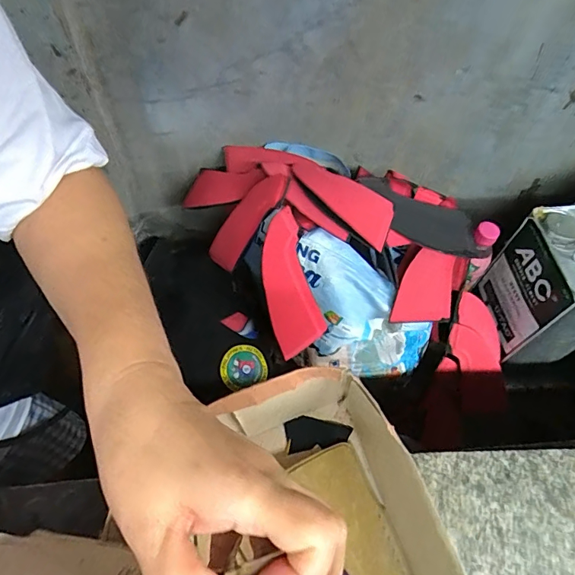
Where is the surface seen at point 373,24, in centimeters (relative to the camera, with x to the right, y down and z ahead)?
(10.7, -32.5, 53.5)

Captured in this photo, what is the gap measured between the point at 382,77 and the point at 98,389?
57.3 cm

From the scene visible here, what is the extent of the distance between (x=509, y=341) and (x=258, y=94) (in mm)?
521

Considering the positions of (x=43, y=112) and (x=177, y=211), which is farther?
(x=177, y=211)

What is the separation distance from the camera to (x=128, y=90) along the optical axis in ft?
2.010

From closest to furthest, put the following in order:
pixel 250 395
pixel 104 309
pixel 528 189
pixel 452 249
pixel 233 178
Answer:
pixel 104 309, pixel 250 395, pixel 452 249, pixel 233 178, pixel 528 189

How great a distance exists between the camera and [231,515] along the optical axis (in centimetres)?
17.0

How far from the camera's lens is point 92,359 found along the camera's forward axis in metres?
0.217

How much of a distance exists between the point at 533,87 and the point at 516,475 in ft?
1.733

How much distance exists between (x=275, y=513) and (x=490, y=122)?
67.6 centimetres

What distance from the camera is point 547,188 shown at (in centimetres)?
79.2

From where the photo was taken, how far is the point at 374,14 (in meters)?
0.519

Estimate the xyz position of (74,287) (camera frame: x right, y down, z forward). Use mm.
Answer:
(-123, 0, 250)

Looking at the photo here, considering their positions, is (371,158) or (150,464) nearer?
(150,464)

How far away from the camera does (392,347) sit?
61.7 centimetres

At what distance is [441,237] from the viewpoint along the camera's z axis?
23.51 inches

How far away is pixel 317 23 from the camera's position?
0.536 metres

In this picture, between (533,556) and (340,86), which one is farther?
(340,86)

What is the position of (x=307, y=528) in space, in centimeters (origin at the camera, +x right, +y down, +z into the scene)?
(0.8, 9.3, 16.7)

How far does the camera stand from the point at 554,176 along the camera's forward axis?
30.05 inches

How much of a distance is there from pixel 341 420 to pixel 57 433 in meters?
0.368

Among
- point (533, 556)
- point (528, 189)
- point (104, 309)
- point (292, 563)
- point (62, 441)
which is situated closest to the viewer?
point (292, 563)

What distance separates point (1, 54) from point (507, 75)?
0.600 metres
